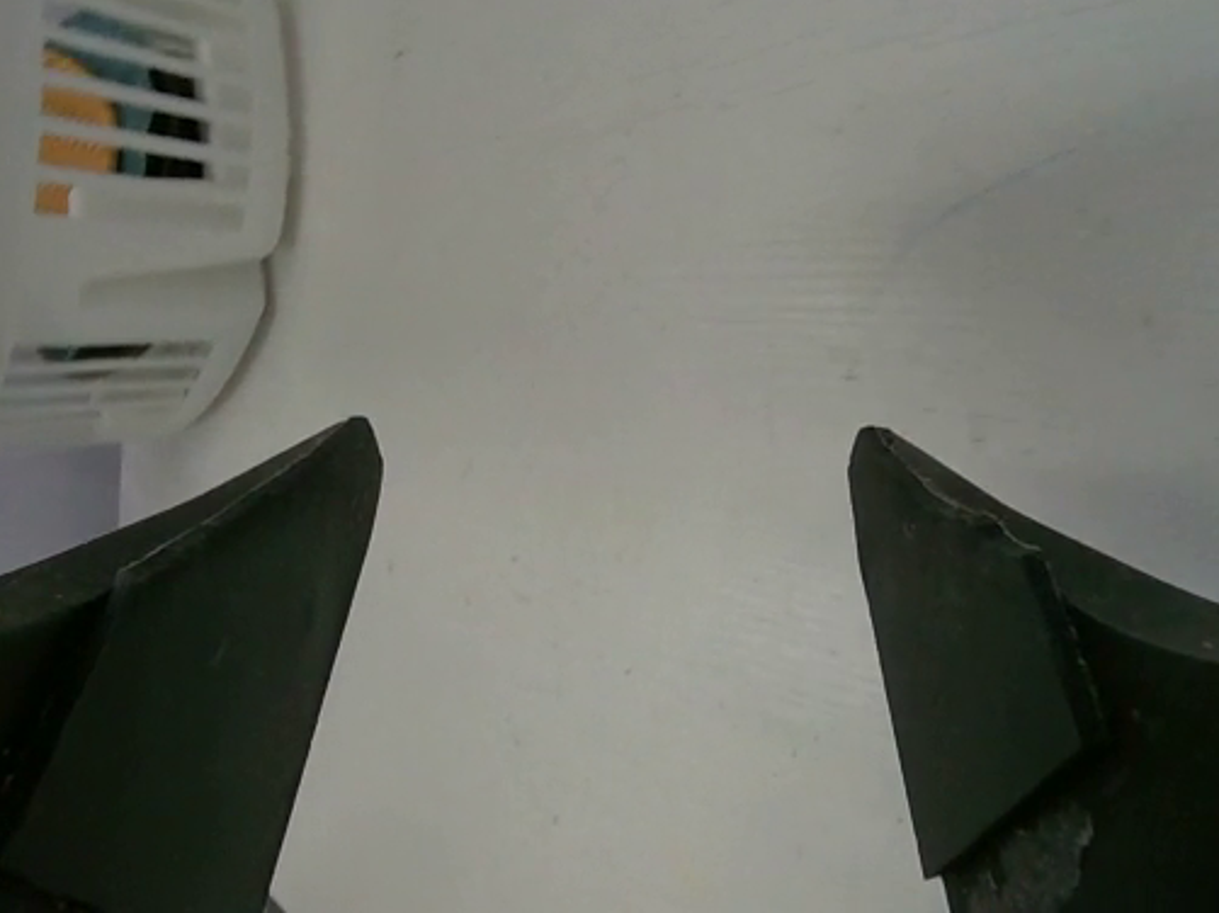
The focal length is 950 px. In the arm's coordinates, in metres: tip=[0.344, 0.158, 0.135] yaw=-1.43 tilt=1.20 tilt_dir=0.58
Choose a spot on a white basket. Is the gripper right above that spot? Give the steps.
White basket: pixel (93, 324)
Where the gripper would land: (982, 454)
Error right in the image ≈ -0.418 m
Error up in the image ≈ 0.062 m
Image right, in the arm's axes = (cos(yaw), sin(yaw)) = (cos(-1.43), sin(-1.43)) = (0.140, -0.990)
Image up, in the arm's axes = (-sin(yaw), cos(yaw)) = (0.990, 0.140)
Move = error right × image right + error up × image up = -0.418 × (0.140, -0.990) + 0.062 × (0.990, 0.140) = (0.003, 0.422) m
Target = tip + move = (0.344, 0.158) + (0.003, 0.422) = (0.347, 0.580) m
Length of the move = √(0.003² + 0.422²) = 0.422 m
Lined up (within 0.02 m)? 0.422 ≥ 0.02, so no
